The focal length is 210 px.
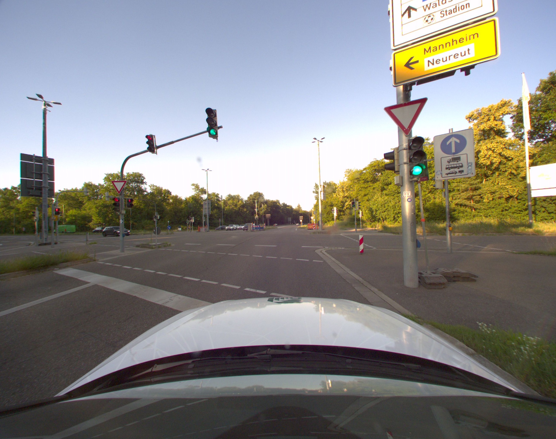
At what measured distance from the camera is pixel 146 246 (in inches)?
531

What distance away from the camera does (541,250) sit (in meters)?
7.58

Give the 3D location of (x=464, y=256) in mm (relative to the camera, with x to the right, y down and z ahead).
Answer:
(6604, 1353, 7537)

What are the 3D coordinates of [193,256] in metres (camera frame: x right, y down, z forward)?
(-4.01, 1.71, 9.47)

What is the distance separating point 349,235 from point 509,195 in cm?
3012

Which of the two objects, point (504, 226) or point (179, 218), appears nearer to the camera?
point (504, 226)

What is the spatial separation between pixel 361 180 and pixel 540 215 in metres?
29.0

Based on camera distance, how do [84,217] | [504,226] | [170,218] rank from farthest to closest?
[84,217], [170,218], [504,226]

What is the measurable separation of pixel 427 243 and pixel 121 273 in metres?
13.7

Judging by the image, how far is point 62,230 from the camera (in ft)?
168

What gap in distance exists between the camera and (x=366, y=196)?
48.5m

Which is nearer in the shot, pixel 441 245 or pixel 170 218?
pixel 441 245

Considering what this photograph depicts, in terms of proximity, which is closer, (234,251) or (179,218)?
(234,251)

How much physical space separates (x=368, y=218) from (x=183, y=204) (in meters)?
60.9

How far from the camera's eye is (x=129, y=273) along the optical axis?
20.9 feet

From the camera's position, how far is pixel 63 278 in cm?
593

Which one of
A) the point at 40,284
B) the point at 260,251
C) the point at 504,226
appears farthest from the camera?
the point at 504,226

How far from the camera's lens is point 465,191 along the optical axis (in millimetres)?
34962

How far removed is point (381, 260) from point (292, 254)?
354 cm

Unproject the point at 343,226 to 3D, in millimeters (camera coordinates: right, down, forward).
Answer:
(13876, 1751, 46629)

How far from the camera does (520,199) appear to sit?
2964cm

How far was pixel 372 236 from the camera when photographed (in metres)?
15.7

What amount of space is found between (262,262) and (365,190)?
46.9m
